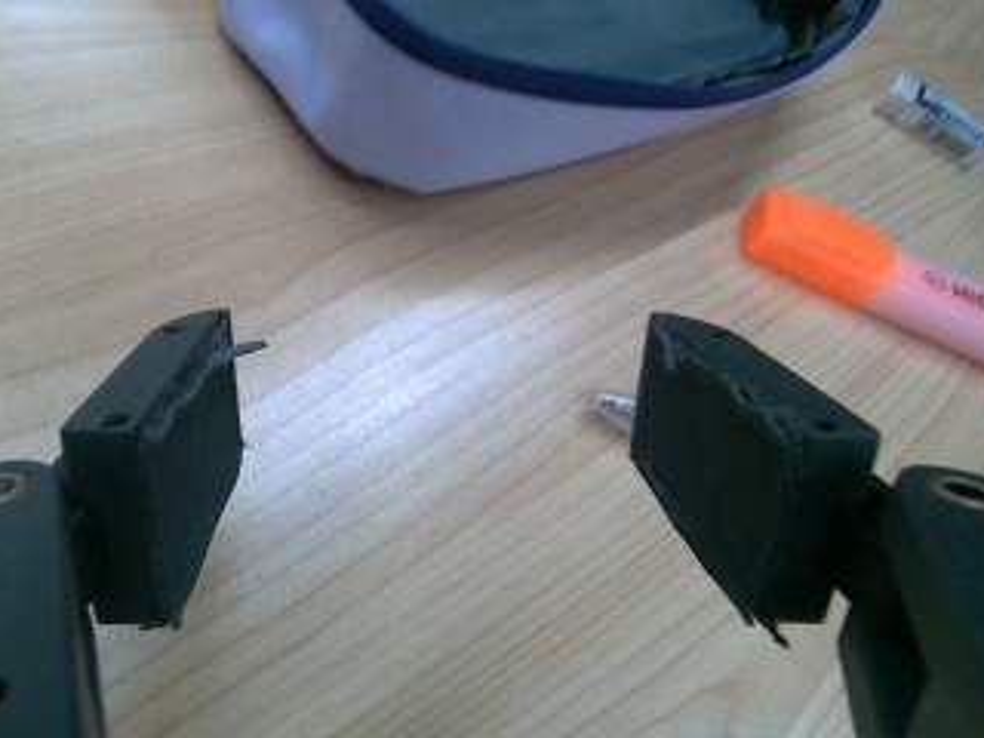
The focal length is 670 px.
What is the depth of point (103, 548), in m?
0.07
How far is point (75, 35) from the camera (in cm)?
17.7
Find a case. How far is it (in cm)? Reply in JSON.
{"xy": [545, 78], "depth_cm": 14.5}
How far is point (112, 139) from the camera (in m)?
0.16
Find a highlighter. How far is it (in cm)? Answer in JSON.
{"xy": [893, 284], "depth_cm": 19.9}
